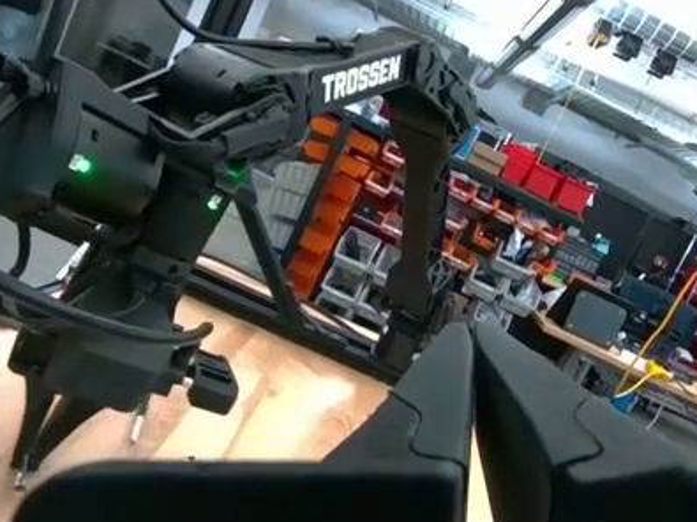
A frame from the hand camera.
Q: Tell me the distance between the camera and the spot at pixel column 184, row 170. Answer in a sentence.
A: I'd estimate 0.32 meters.
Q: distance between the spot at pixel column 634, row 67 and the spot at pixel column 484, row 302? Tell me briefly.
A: Looks like 3.02 meters.
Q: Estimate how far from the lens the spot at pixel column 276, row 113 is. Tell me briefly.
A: Depth: 0.35 meters.
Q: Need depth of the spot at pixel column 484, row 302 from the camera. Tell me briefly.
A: Roughly 2.20 meters.
